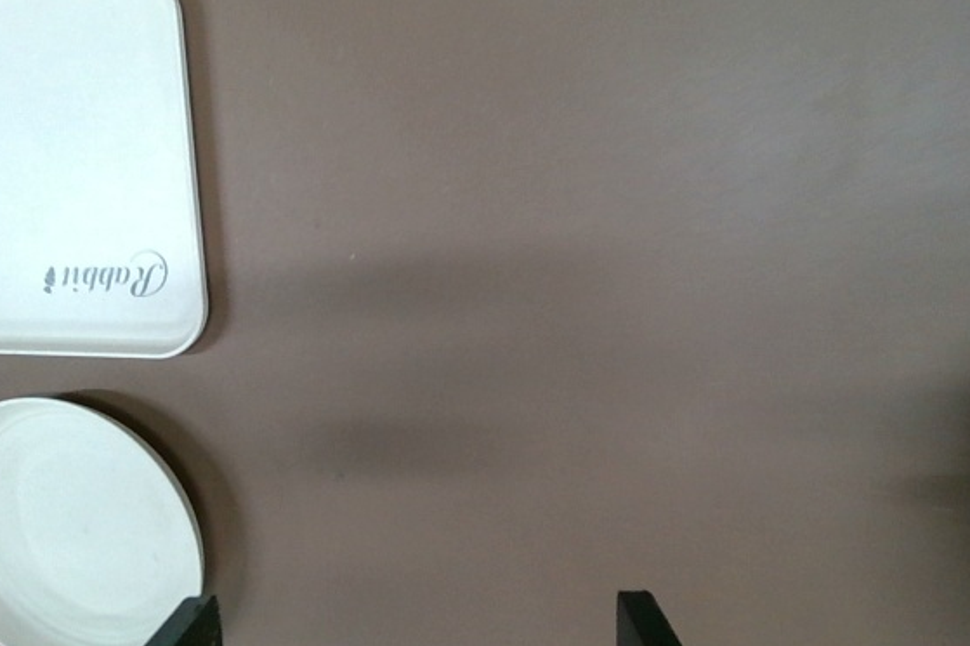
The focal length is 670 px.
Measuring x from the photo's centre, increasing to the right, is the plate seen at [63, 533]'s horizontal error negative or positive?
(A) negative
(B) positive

A

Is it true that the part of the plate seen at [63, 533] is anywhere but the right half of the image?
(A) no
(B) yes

B

